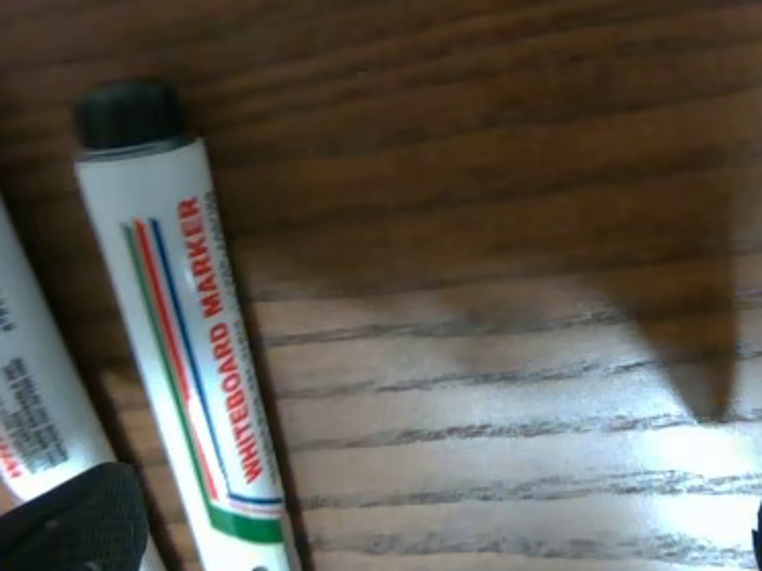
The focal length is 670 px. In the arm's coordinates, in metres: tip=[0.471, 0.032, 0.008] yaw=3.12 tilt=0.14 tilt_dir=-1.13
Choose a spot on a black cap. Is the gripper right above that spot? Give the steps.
Black cap: at (126, 111)
Where the gripper would land: (445, 437)
Error right in the image ≈ -0.040 m
Error up in the image ≈ 0.053 m
Image right, in the arm's axes = (cos(yaw), sin(yaw)) = (cos(3.12), sin(3.12)) = (-1.000, 0.022)
Image up, in the arm's axes = (-sin(yaw), cos(yaw)) = (-0.022, -1.000)
Move = error right × image right + error up × image up = -0.040 × (-1.000, 0.022) + 0.053 × (-0.022, -1.000) = (0.039, -0.054) m
New position = tip + move = (0.471, 0.032) + (0.039, -0.054) = (0.510, -0.022) m
Distance to move = √(0.039² + (-0.054)²) = 0.067 m
Lined up (within 0.02 m)? 0.067 ≥ 0.02, so no
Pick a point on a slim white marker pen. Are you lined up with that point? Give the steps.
Slim white marker pen: at (144, 175)
Where the gripper would land: (445, 437)
Error right in the image ≈ -0.037 m
Error up in the image ≈ 0.046 m
Image right, in the arm's axes = (cos(yaw), sin(yaw)) = (cos(3.12), sin(3.12)) = (-1.000, 0.022)
Image up, in the arm's axes = (-sin(yaw), cos(yaw)) = (-0.022, -1.000)
Move = error right × image right + error up × image up = -0.037 × (-1.000, 0.022) + 0.046 × (-0.022, -1.000) = (0.036, -0.047) m
New position = tip + move = (0.471, 0.032) + (0.036, -0.047) = (0.507, -0.015) m
Distance to move = √(0.036² + (-0.047)²) = 0.059 m
Lined up (within 0.02 m)? 0.059 ≥ 0.02, so no
